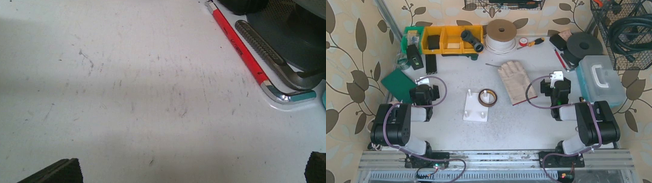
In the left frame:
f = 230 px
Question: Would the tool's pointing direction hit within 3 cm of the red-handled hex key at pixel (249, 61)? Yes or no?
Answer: No.

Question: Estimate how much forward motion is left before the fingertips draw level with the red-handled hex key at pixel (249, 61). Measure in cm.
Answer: ~16.9 cm.

